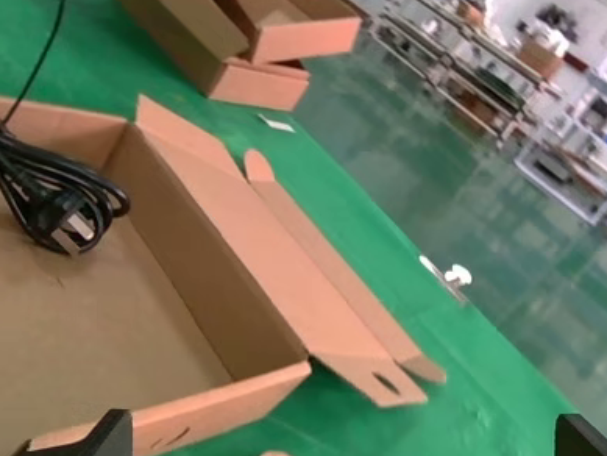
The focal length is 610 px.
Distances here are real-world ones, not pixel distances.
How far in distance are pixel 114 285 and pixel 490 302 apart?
6.260 ft

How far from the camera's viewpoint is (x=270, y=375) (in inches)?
12.83

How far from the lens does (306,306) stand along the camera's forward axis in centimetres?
42.5

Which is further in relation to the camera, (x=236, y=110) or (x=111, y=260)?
(x=236, y=110)

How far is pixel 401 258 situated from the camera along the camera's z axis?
26.57 inches

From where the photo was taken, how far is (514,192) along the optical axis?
3.68 m

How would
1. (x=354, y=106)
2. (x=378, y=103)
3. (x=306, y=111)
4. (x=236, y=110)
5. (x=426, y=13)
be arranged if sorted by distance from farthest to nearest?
(x=426, y=13)
(x=378, y=103)
(x=354, y=106)
(x=306, y=111)
(x=236, y=110)

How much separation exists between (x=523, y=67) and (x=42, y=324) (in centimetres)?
450.7

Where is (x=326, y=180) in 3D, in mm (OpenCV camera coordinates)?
(28, -58, 734)

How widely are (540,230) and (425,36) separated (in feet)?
7.49

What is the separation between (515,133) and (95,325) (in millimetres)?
4587

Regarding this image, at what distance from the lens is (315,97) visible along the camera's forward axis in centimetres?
304.4

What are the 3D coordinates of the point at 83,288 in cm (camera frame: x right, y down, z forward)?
(-13.2, 3.6, 37.6)

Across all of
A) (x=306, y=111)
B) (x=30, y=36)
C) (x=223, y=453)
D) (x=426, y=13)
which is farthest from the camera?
(x=426, y=13)

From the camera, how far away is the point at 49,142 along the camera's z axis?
1.446ft

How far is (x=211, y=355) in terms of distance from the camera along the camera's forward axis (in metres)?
0.39

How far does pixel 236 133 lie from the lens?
0.69 metres

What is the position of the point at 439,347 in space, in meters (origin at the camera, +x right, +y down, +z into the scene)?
(0.124, 0.108, 0.562)

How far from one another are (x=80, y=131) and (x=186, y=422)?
251 millimetres

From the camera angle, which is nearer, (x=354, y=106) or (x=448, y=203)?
(x=448, y=203)

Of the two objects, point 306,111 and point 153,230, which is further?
point 306,111

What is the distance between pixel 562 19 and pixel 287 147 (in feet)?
15.58

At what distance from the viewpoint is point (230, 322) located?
392 millimetres
